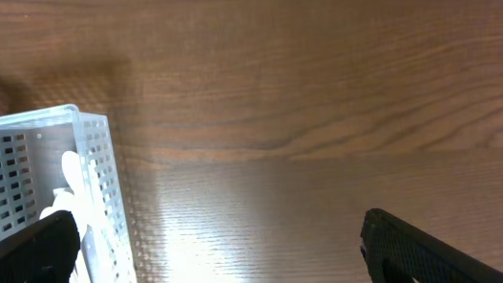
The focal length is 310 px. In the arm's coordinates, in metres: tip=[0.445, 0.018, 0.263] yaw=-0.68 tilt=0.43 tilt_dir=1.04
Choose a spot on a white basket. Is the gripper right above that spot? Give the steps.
White basket: pixel (16, 144)
Going straight down, the gripper lands at: (231, 150)
Error right in the image ≈ -0.250 m
Error up in the image ≈ 0.006 m
Image right, in the arm's axes = (cos(yaw), sin(yaw)) = (cos(-0.68), sin(-0.68)) = (0.778, -0.629)
Image up, in the arm's axes = (-sin(yaw), cos(yaw)) = (0.629, 0.778)
Move = error right × image right + error up × image up = -0.250 × (0.778, -0.629) + 0.006 × (0.629, 0.778) = (-0.191, 0.162) m
Target = tip + move = (0.445, 0.018) + (-0.191, 0.162) = (0.254, 0.180) m
Length of the move = √((-0.191)² + 0.162²) = 0.250 m
Lined up (within 0.02 m)? 0.250 ≥ 0.02, so no
